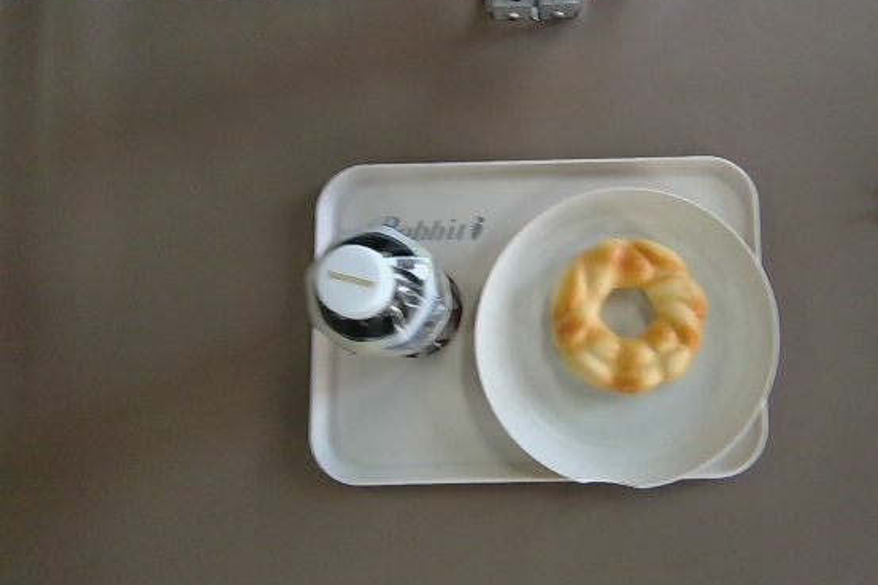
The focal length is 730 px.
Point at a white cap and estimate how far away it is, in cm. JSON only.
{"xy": [354, 282], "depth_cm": 35.6}
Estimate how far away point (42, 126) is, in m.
0.535
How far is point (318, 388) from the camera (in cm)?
50.7
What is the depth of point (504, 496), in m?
0.499
